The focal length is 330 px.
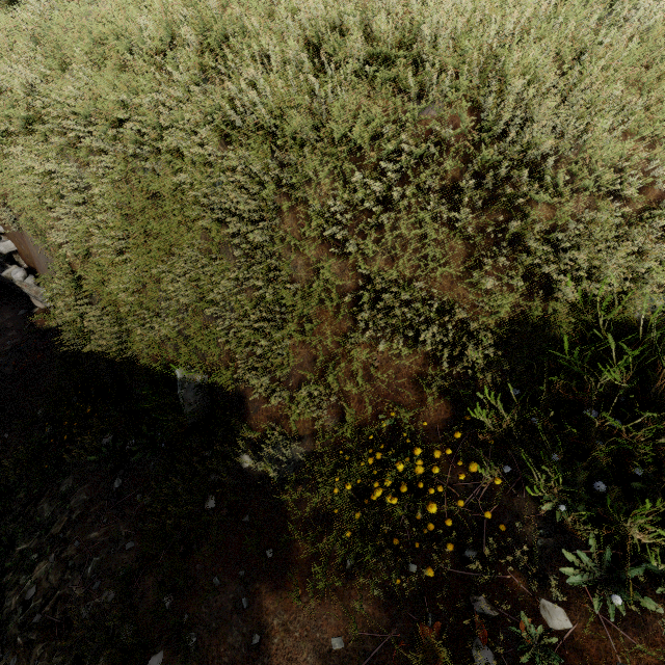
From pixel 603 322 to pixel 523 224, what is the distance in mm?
774

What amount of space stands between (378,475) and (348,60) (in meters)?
2.72

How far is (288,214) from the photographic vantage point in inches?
97.7

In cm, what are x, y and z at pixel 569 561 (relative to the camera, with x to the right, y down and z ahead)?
(120, 116, 168)

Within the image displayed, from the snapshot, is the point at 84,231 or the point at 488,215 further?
the point at 84,231

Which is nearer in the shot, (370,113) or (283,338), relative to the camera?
(370,113)

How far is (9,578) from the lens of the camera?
2.90 meters

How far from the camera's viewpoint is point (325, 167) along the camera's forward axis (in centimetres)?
232

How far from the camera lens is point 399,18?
2.04m

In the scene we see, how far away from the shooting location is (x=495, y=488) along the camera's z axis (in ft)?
6.52

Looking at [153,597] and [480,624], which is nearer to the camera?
[480,624]

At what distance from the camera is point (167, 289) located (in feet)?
10.1

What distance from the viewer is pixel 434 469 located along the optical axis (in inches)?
82.0

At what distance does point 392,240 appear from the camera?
2305 millimetres

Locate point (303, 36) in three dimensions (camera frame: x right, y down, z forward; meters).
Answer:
(-0.19, -1.96, 2.21)

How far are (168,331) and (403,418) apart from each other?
2283 millimetres

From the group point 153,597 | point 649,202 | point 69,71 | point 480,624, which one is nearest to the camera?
point 480,624

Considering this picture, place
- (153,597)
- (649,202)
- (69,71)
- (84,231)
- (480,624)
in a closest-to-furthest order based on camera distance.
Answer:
(480,624) → (649,202) → (153,597) → (69,71) → (84,231)

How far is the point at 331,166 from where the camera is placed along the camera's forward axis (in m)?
2.23

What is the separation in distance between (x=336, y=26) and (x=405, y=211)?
1290mm

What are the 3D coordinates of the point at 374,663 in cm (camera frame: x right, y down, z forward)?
(22, 171, 172)

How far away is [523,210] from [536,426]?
1.33m

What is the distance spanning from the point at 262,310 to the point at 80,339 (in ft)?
8.47
